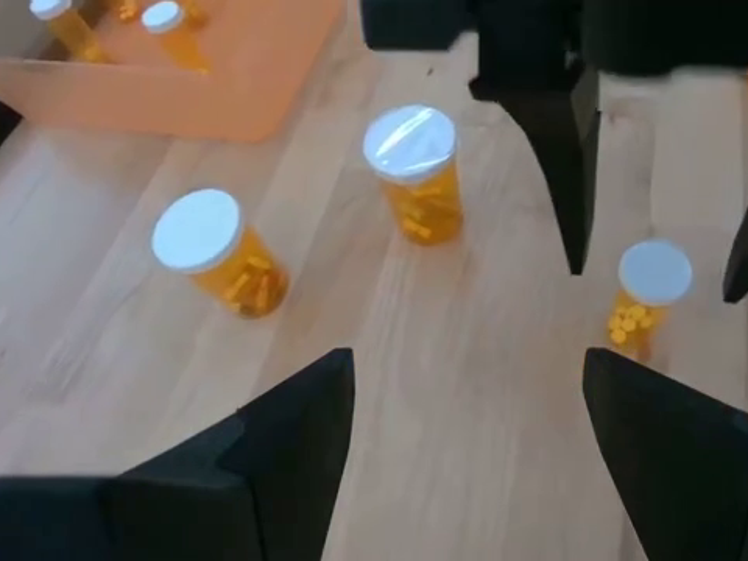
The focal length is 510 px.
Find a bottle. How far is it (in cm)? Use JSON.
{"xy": [59, 24], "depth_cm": 37.5}
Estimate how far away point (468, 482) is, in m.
0.23
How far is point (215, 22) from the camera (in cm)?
42.9
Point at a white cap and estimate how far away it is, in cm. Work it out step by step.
Pixel: (410, 139)
Opposite edges: (363, 144), (455, 144)
Size in pixels = 455 − 363 = 92 px
Actual size ≈ 4.5 cm
Depth = focal length × actual size / size in pixels = 510 × 4.5 / 92 = 24.9 cm
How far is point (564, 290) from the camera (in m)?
0.26
